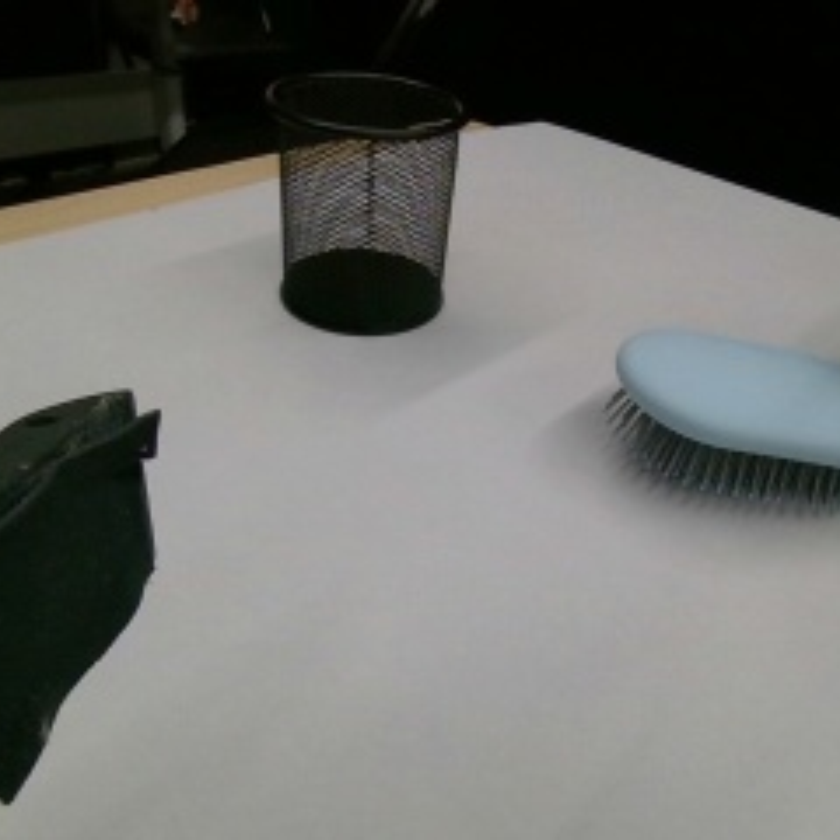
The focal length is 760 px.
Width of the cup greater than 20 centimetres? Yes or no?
No

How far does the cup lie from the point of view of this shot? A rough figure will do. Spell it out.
Thirty-four centimetres

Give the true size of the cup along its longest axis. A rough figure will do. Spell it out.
Thirteen centimetres

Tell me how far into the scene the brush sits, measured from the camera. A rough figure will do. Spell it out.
Twenty-eight centimetres

